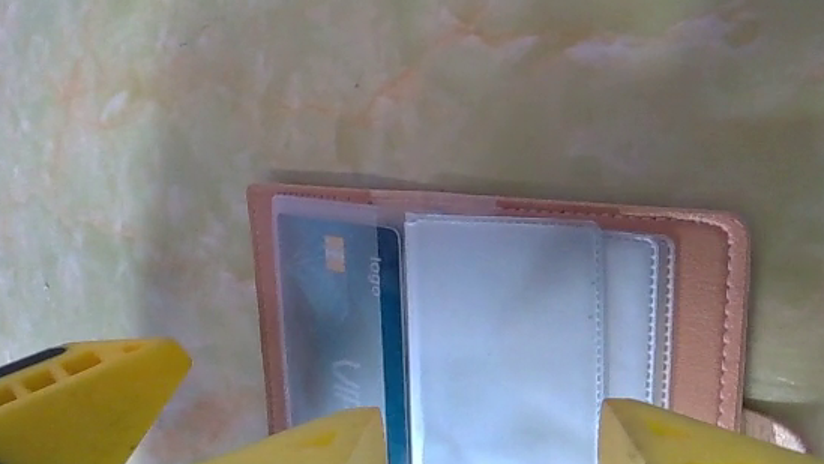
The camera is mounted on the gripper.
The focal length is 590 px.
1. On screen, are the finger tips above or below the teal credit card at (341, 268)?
below
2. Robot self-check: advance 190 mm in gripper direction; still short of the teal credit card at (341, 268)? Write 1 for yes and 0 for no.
0
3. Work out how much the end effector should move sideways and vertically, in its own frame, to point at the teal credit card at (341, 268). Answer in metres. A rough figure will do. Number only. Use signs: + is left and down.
(0.04, 0.02)
